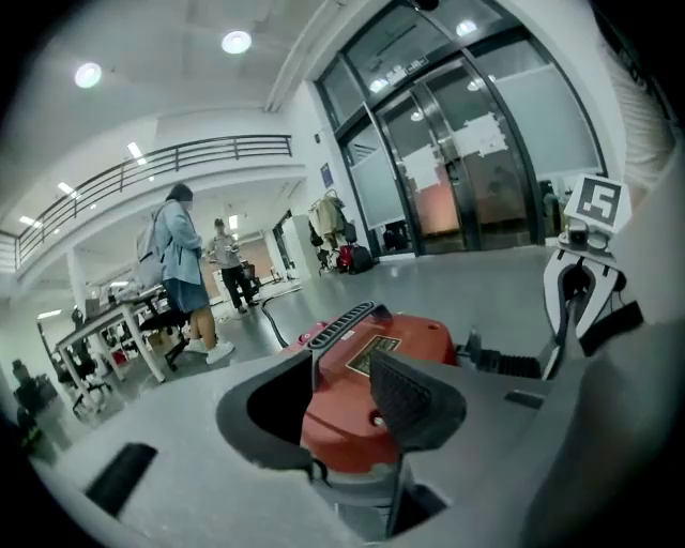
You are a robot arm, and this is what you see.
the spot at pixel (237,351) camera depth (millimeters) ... 1149
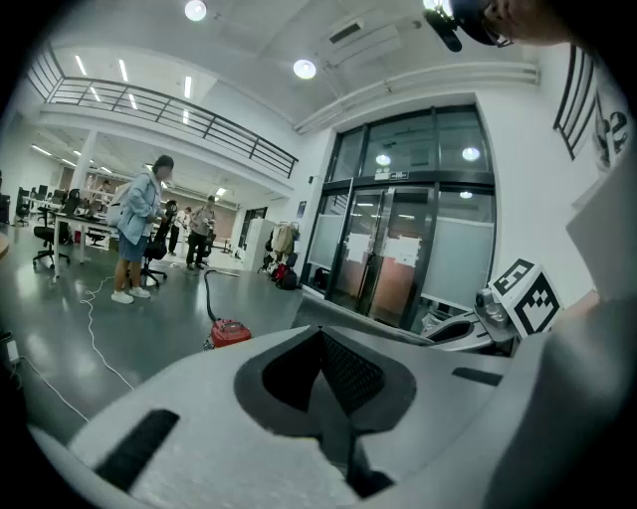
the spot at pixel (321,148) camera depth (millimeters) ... 3716
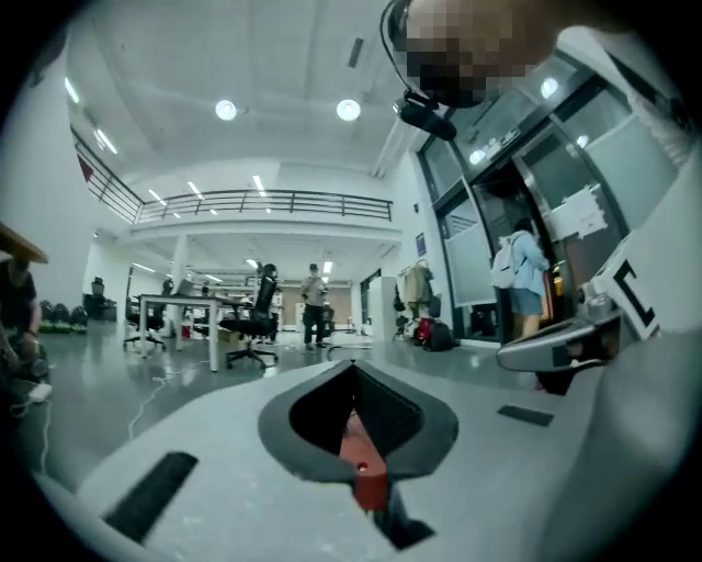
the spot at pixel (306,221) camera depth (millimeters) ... 3574
